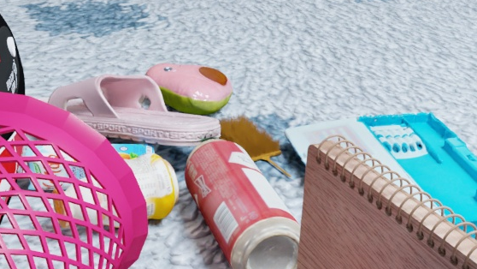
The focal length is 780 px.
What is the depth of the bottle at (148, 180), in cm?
71.2
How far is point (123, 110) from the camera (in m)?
0.807
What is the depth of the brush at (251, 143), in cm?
85.7
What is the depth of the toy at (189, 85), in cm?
94.3
